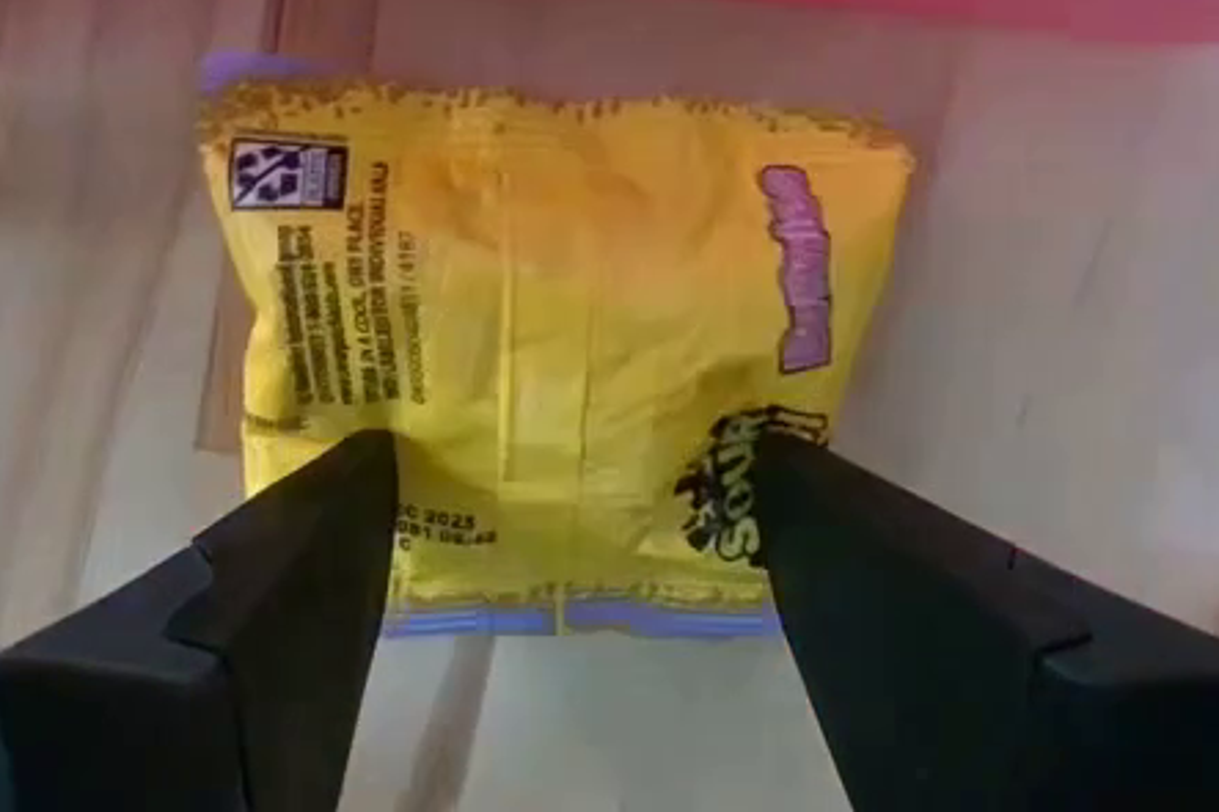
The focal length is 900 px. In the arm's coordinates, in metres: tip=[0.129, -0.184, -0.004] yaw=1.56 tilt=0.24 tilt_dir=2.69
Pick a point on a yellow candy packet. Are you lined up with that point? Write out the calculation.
Yellow candy packet: at (554, 359)
Where the gripper would land: (586, 479)
Error right in the picture ≈ -0.005 m
Error up in the picture ≈ 0.017 m
Picture right, in the arm's axes = (cos(yaw), sin(yaw)) = (cos(1.56), sin(1.56)) = (0.011, 1.000)
Picture up, in the arm's axes = (-sin(yaw), cos(yaw)) = (-1.000, 0.011)
Move = error right × picture right + error up × picture up = -0.005 × (0.011, 1.000) + 0.017 × (-1.000, 0.011) = (-0.017, -0.005) m
Target = tip + move = (0.129, -0.184) + (-0.017, -0.005) = (0.112, -0.189) m
Length of the move = √((-0.017)² + (-0.005)²) = 0.018 m
Lined up (within 0.02 m)? 0.018 < 0.02, so yes
